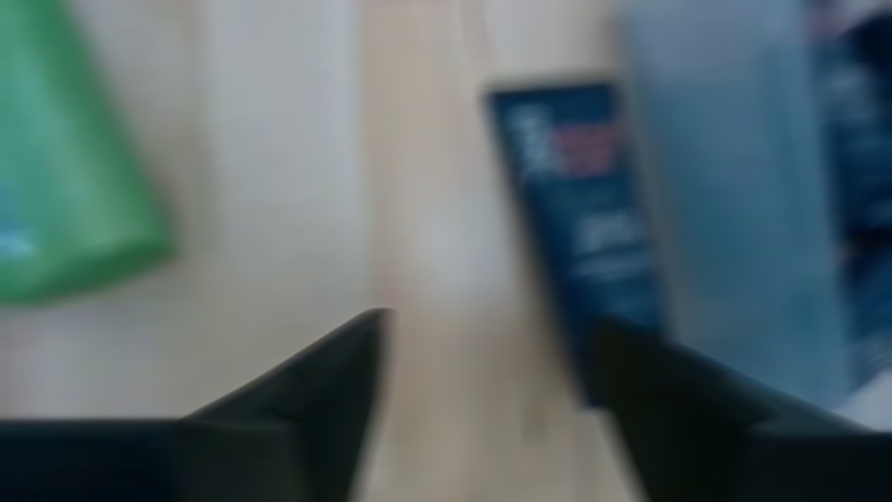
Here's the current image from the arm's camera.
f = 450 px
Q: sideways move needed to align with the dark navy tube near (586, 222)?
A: Right by 1.1 inches.
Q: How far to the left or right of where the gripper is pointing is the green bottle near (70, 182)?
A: Left by 3.7 inches.
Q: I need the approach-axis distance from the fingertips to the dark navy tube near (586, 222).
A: About 1.1 inches.
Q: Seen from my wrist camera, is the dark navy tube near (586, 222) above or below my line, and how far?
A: Up by 0.7 inches.
